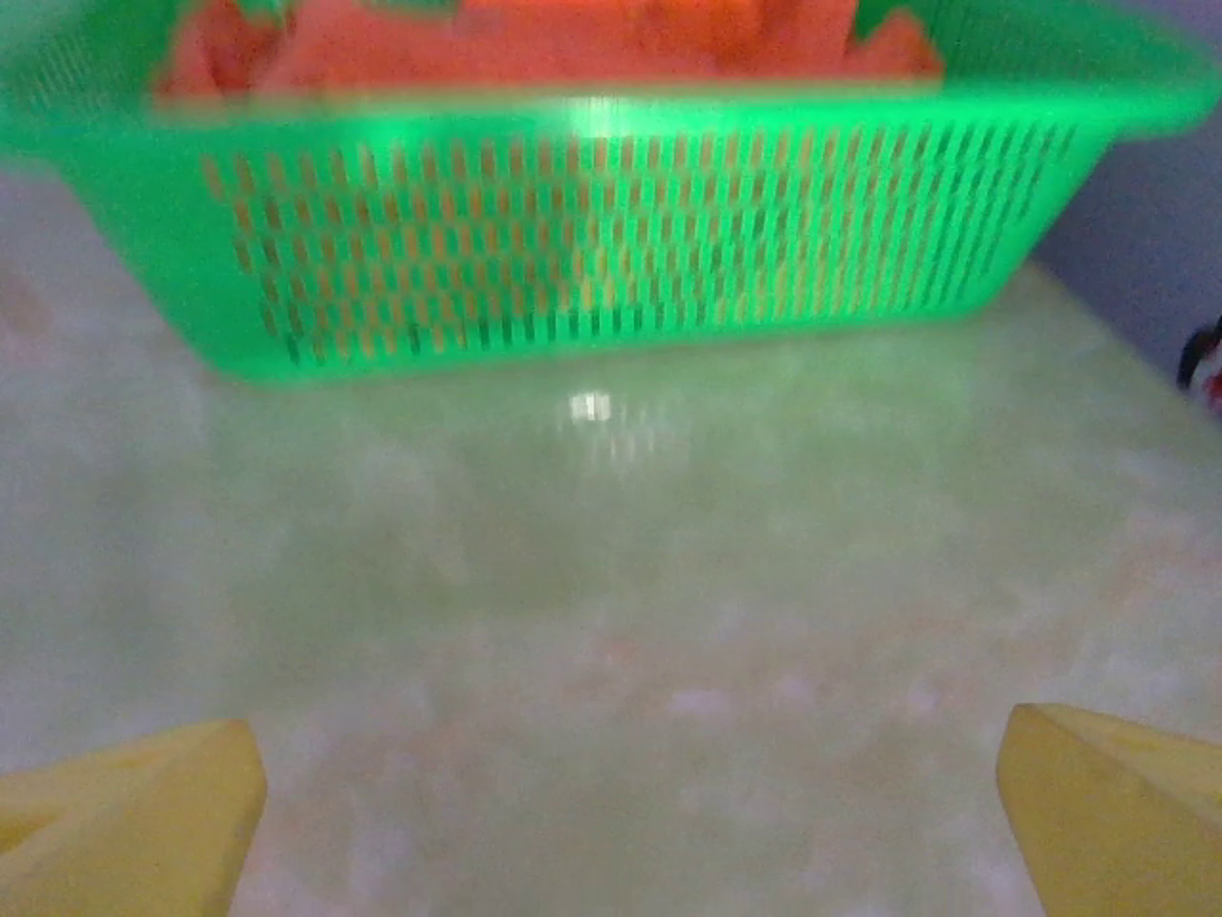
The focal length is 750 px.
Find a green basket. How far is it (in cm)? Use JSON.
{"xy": [401, 234], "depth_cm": 19.9}
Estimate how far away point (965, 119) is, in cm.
19.3
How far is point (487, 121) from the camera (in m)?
0.17
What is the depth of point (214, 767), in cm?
8.4
